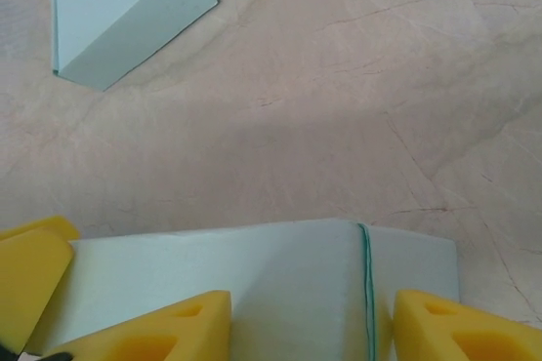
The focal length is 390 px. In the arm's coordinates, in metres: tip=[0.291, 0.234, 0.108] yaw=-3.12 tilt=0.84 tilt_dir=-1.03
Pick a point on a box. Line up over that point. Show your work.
Box: pixel (293, 282)
Going straight down, the gripper lands at: (314, 310)
Offset right in the picture ≈ -0.002 m
Offset up in the picture ≈ 0.007 m
Picture right, in the arm's axes = (cos(yaw), sin(yaw)) = (cos(-3.12), sin(-3.12)) = (-1.000, -0.022)
Picture up, in the arm's axes = (-sin(yaw), cos(yaw)) = (0.022, -1.000)
Move = offset right · picture right + offset up · picture up = -0.002 · (-1.000, -0.022) + 0.007 · (0.022, -1.000) = (0.002, -0.007) m
Goal = tip + move = (0.291, 0.234) + (0.002, -0.007) = (0.293, 0.227) m
Distance to move = √(0.002² + (-0.007)²) = 0.007 m
Lined up already (within 0.02 m)? 0.007 < 0.02, so yes
